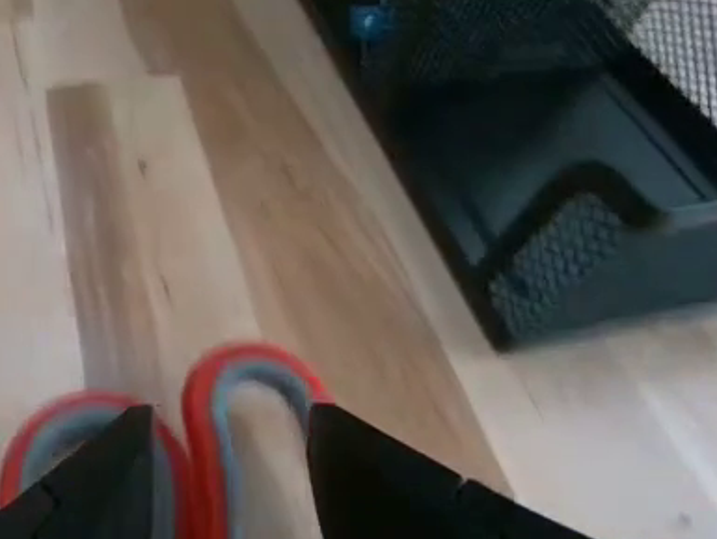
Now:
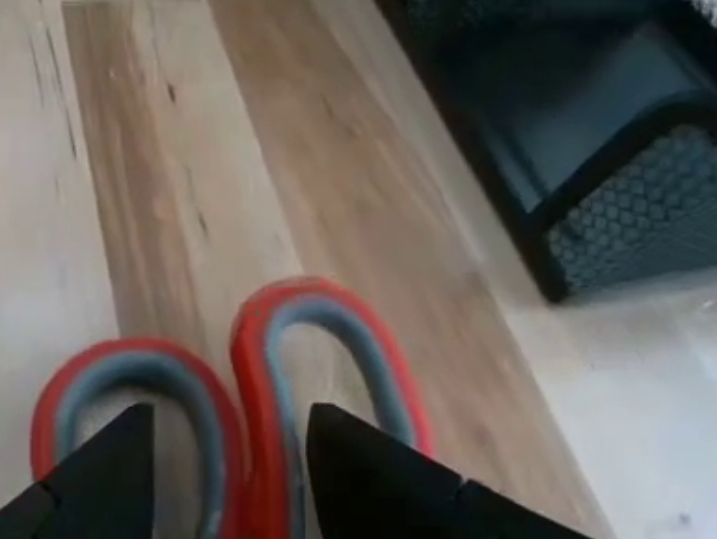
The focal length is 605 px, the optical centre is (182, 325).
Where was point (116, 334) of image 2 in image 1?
[81, 387]
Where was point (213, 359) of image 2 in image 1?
[167, 410]
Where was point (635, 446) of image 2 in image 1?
[580, 488]
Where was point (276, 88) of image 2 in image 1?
[240, 157]
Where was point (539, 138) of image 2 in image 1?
[491, 192]
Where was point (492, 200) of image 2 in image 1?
[444, 253]
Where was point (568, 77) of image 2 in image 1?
[522, 132]
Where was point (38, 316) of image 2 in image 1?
[12, 377]
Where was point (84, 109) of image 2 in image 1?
[62, 185]
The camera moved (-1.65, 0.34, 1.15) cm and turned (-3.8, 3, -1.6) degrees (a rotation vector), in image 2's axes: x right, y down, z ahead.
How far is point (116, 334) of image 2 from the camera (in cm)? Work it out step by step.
In image 1: (81, 387)
Lens distortion: small
Corrected for the turn = (81, 387) rotated by (3.8, -3, 1.6) degrees = (47, 344)
Disparity in x = 47 - 116 = -69 px
Pixels from centre = 47 - 182 = -135 px
Depth = (focal length × move right - pixels from centre × move ahead) / disparity = (605 × (-1.65) - (-135) × 1.15) / (-69) = (-998.25 - (-155.25)) / (-69) = -843 / (-69) = 12.2 cm
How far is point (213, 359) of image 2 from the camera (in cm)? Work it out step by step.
In image 1: (167, 410)
Lens distortion: small
Corrected for the turn = (167, 410) rotated by (3.8, -3, 1.6) degrees = (134, 369)
Disparity in x = 134 - 213 = -79 px
Pixels from centre = 134 - 182 = -48 px
Depth = (focal length × move right - pixels from centre × move ahead) / disparity = (605 × (-1.65) - (-48) × 1.15) / (-79) = (-998.25 - (-55.2)) / (-79) = -943.05 / (-79) = 11.9 cm
